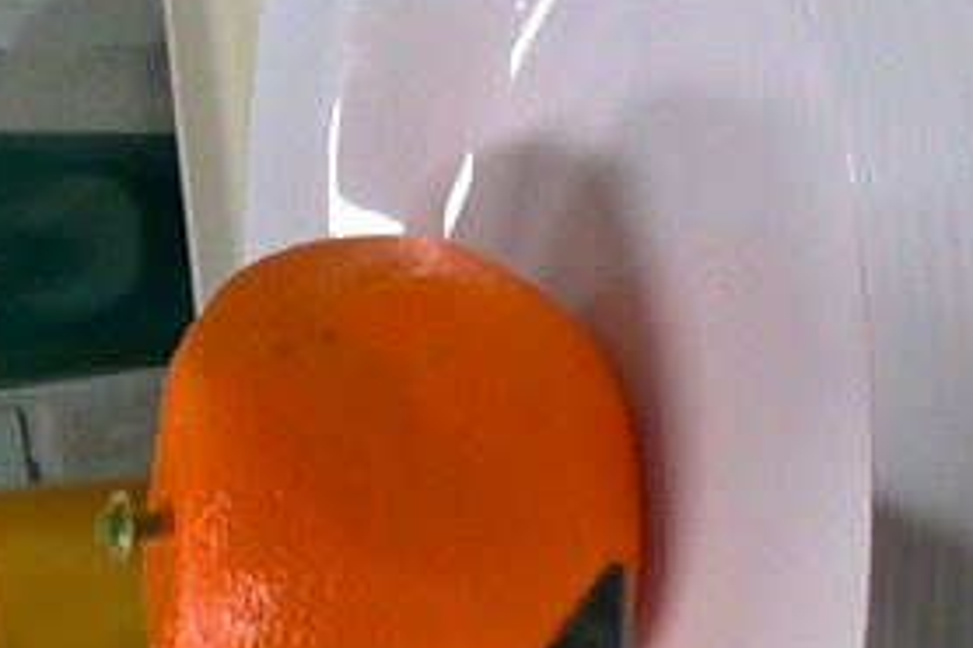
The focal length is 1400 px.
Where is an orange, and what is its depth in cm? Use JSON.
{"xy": [397, 485], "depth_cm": 16.0}
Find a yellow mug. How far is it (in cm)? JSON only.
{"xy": [40, 614], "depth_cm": 34.5}
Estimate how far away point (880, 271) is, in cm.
8.9
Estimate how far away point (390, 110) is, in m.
0.22
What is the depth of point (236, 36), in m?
0.34
